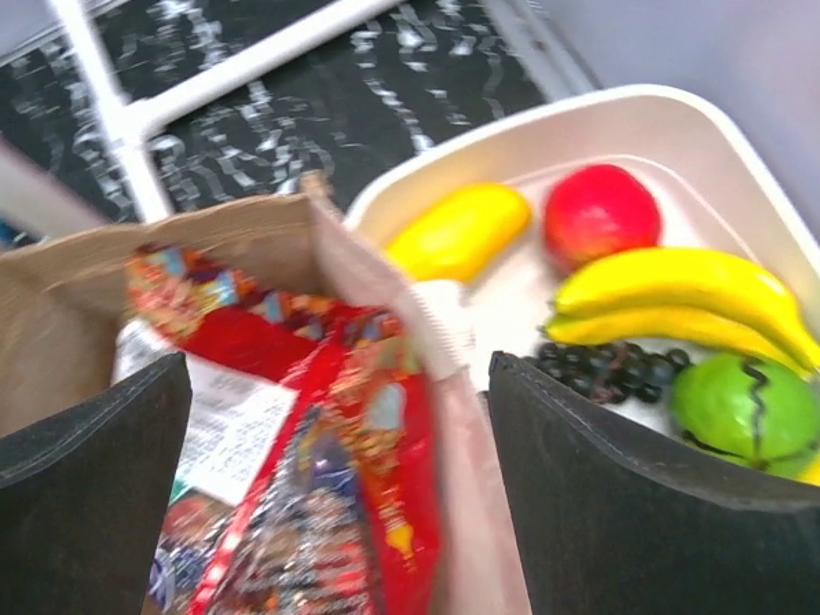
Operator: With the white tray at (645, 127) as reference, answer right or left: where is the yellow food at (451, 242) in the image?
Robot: Left
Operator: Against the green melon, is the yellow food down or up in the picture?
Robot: Up
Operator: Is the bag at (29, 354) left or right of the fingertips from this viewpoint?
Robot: Left
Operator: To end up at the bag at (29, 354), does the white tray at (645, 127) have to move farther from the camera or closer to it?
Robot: Closer
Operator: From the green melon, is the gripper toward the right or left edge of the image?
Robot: Left
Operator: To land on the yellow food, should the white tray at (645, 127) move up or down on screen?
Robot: Down
